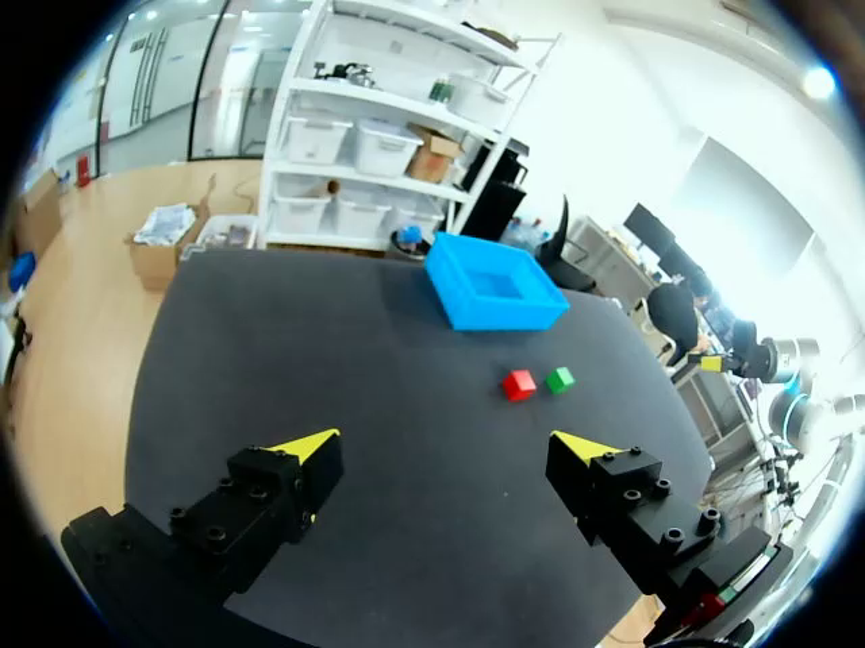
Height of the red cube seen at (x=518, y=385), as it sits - 2.8 cm
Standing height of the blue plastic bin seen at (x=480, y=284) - 6.8 cm
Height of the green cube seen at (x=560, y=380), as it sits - 2.8 cm
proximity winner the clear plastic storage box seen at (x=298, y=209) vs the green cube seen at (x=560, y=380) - the green cube
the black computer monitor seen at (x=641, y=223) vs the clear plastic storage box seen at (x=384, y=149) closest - the clear plastic storage box
